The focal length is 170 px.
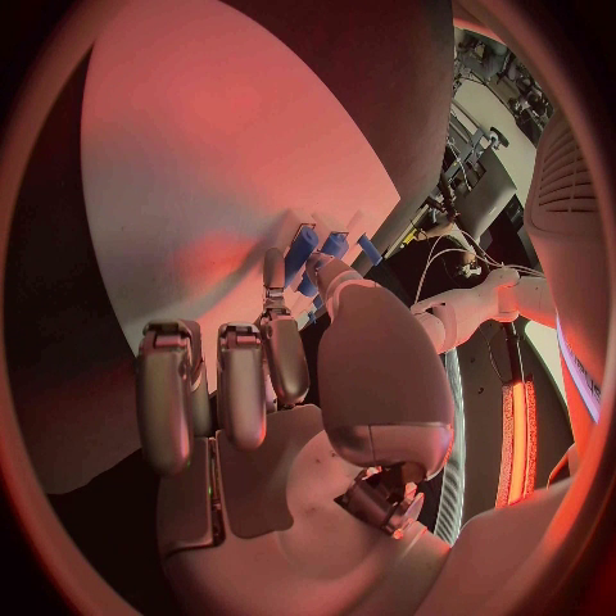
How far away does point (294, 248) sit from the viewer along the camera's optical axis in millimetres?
119

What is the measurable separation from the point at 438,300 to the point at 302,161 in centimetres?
39.7

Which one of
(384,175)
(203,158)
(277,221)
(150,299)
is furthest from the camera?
(384,175)

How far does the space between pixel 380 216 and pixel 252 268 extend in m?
0.24

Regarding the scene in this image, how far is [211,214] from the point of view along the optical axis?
2.90 inches

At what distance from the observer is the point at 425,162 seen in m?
0.23

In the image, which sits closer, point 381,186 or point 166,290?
point 166,290

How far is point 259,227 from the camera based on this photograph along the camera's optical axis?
0.11 metres

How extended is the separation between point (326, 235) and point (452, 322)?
0.36 m

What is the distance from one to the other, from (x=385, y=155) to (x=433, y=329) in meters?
0.28

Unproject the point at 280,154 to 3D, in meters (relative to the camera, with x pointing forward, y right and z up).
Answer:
(0.076, -0.012, 0.064)

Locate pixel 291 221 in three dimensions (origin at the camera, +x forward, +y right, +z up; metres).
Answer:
(0.114, -0.008, 0.048)

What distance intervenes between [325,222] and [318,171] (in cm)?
3.7

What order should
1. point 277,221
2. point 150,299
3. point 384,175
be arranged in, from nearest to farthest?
point 150,299 → point 277,221 → point 384,175

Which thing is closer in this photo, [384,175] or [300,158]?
[300,158]

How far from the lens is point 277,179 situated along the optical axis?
0.284 ft

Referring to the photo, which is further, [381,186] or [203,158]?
[381,186]

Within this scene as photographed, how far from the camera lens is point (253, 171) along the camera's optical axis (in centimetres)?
7.3

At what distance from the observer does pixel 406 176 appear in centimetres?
22.4

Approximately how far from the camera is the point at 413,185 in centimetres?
28.7

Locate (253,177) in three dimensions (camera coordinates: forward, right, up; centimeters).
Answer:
(7.6, -2.5, 5.3)

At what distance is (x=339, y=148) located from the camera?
3.82 inches

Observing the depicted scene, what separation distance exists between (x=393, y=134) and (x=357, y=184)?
58mm
